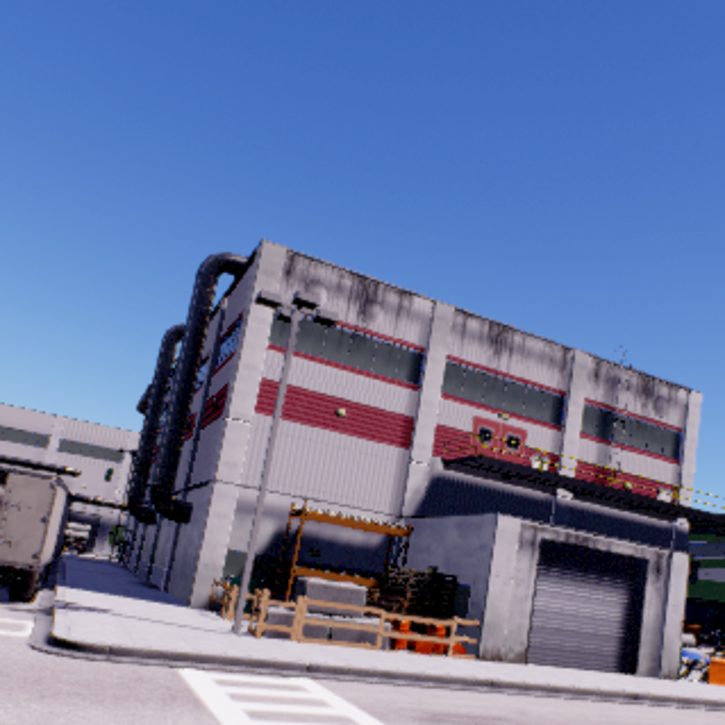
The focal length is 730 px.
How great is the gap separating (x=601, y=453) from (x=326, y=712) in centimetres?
2702

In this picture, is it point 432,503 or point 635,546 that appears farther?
point 432,503

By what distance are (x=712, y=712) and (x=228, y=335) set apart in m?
26.3

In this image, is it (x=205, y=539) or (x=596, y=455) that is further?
(x=596, y=455)

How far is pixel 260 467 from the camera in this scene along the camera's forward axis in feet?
97.0

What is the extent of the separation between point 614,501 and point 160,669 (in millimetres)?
26821

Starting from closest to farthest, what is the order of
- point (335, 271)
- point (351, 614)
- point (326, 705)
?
1. point (326, 705)
2. point (351, 614)
3. point (335, 271)

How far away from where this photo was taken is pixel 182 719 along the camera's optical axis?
34.1ft

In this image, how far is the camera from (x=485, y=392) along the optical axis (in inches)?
1348

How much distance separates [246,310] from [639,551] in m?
18.4

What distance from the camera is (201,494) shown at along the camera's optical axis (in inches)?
1264

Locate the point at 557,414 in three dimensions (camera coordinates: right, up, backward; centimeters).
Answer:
(984, -272, -3549)

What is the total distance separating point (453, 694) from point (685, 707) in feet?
27.2

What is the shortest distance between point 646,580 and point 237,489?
53.2 ft

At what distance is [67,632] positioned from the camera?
624 inches

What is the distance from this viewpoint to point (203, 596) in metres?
27.5

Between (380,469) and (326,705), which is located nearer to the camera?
(326,705)

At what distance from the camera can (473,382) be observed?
112 feet

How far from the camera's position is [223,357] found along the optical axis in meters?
36.3

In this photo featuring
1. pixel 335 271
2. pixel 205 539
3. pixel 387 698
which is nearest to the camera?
pixel 387 698

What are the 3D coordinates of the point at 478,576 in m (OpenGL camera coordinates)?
(3.97, -7.34, -23.73)

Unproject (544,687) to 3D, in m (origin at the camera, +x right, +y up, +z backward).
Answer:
(4.92, -8.82, -18.21)

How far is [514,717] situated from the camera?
14155mm
